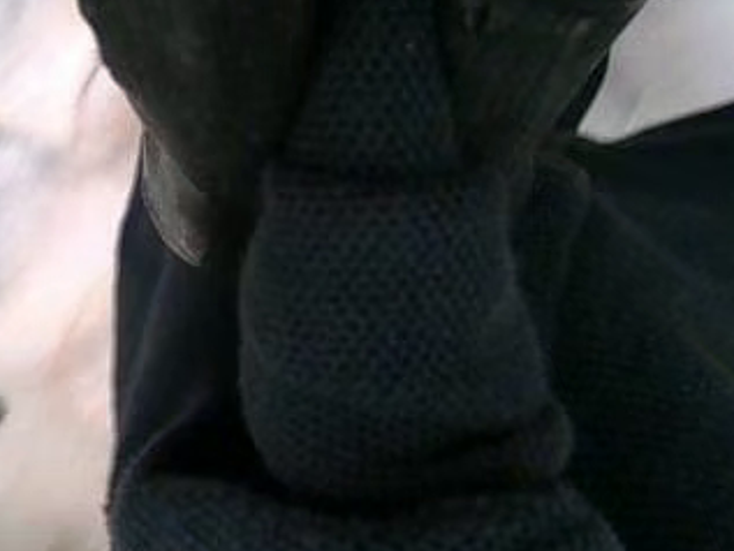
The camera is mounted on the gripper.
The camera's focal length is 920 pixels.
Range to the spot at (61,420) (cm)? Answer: Roughly 92.2 cm
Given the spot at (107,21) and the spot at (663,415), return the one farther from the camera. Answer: The spot at (663,415)
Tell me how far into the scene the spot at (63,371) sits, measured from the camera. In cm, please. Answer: Roughly 90.5 cm
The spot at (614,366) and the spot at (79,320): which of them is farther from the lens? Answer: The spot at (79,320)
